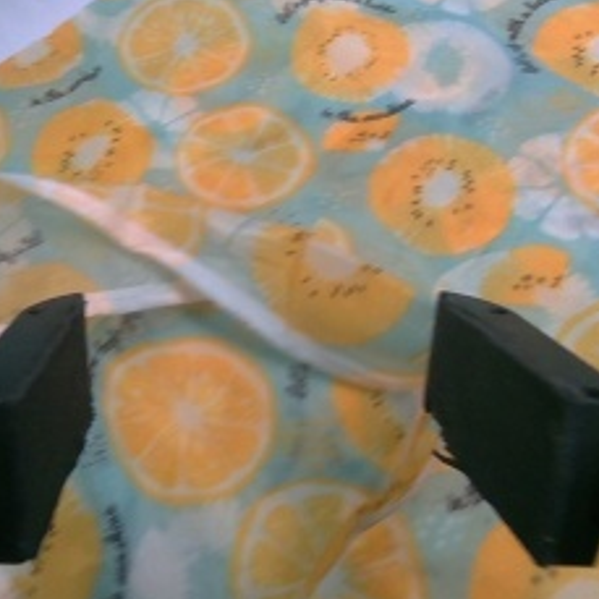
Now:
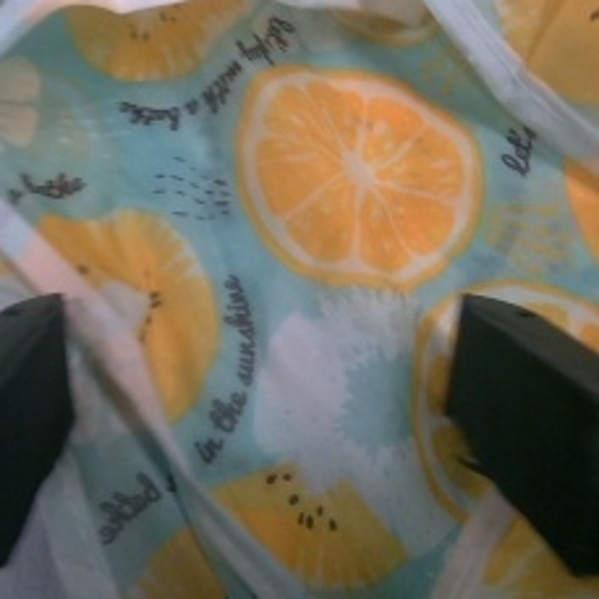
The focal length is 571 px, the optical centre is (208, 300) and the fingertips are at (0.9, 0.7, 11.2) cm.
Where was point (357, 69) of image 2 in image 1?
[188, 335]
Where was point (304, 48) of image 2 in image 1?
[148, 328]
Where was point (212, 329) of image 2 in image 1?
[95, 550]
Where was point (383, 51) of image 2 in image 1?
[202, 320]
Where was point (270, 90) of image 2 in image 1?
[118, 373]
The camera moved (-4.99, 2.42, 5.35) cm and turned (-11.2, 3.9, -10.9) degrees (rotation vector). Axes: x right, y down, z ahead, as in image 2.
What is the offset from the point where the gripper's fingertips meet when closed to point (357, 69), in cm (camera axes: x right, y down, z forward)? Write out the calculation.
Match in image 1: (188, 335)
Lens distortion: small
Without the rotation = (188, 335) rotated by (11.2, -3.9, 10.9) degrees = (153, 215)
Disparity in x = 153 - 357 = -204 px
Pixels from centre = 153 - 208 = -55 px
Depth = (focal length * move right - pixels from centre * move ahead) / disparity = (571 * (-4.99) - (-55) * 5.35) / (-204) = (-2849.29 - (-294.25)) / (-204) = -2555.04 / (-204) = 12.5 cm
Right of the camera = (x - centre x) * depth / focal length = (357 - 208) * 12.5 / 571 = 3.3 cm
Down from the camera = (y - centre y) * depth / focal length = (69 - 300) * 12.5 / 571 = -5.1 cm
From the fingertips = (right, down, depth) - fingertips = (3.3, -5.1, 12.5) - (0.9, 0.7, 11.2) = (2.4, -5.8, 1.3) cm
Would closing now pinch that exact spot? no
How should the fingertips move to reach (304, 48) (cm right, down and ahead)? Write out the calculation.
Match in image 1: (148, 328)
Lens distortion: small
Without the rotation = (148, 328) rotated by (11.2, -3.9, 10.9) degrees = (114, 200)
Disparity in x = 114 - 304 = -190 px
Pixels from centre = 114 - 208 = -94 px
Depth = (focal length * move right - pixels from centre * move ahead) / disparity = (571 * (-4.99) - (-94) * 5.35) / (-190) = (-2849.29 - (-502.9)) / (-190) = -2346.39 / (-190) = 12.3 cm
Right of the camera = (x - centre x) * depth / focal length = (304 - 208) * 12.3 / 571 = 2.1 cm
Down from the camera = (y - centre y) * depth / focal length = (48 - 300) * 12.3 / 571 = -5.4 cm
From the fingertips = (right, down, depth) - fingertips = (2.1, -5.4, 12.3) - (0.9, 0.7, 11.2) = (1.2, -6.1, 1.1) cm
Would closing now pinch that exact spot? no
